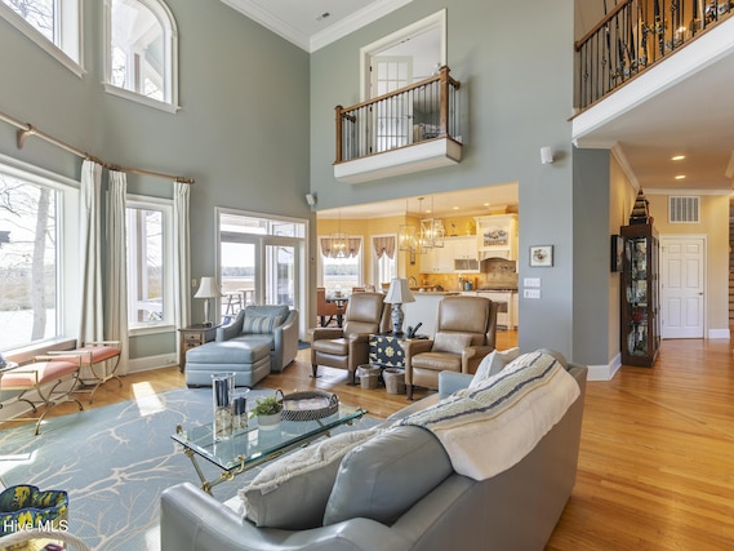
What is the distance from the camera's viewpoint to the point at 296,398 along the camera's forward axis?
264 centimetres

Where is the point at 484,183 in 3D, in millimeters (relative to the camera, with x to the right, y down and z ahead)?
(1647, -1284, 5372)

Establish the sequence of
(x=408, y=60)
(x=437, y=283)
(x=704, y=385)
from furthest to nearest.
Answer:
(x=437, y=283)
(x=408, y=60)
(x=704, y=385)

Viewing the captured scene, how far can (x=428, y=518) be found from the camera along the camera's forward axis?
890mm

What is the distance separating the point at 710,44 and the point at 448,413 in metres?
3.54

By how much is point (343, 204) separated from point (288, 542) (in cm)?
642

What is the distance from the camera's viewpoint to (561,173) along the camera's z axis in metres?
4.69

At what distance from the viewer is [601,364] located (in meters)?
4.67

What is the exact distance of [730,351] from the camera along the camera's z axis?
243 inches

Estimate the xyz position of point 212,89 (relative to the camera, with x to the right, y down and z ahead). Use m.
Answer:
(-2.41, -2.89, 5.93)

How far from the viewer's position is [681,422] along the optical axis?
335 centimetres

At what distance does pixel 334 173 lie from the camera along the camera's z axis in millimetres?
6665

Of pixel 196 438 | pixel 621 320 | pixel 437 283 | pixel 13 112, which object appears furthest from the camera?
pixel 437 283

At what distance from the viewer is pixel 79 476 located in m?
2.45

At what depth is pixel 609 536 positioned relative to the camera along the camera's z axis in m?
1.93

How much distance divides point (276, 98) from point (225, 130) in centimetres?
130

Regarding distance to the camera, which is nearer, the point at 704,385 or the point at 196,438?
the point at 196,438

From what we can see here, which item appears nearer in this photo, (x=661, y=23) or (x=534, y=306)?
(x=661, y=23)

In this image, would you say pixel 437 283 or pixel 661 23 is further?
pixel 437 283

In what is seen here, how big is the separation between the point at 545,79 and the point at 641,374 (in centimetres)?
393

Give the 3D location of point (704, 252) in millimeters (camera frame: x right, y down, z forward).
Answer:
(6489, -445, 7373)

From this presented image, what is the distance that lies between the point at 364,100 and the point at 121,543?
669 cm

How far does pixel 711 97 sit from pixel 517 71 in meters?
2.25
